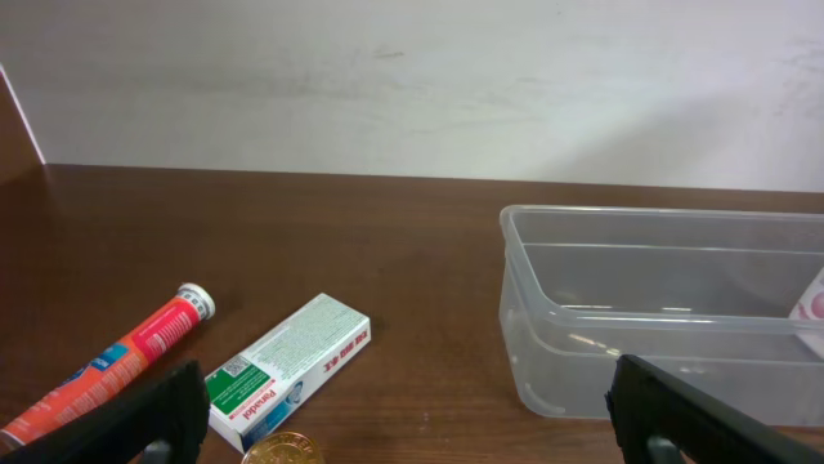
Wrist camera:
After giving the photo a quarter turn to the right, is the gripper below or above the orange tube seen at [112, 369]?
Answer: Below
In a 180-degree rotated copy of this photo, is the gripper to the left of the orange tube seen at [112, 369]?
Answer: Yes
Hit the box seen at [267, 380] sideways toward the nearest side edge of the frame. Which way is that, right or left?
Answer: Left
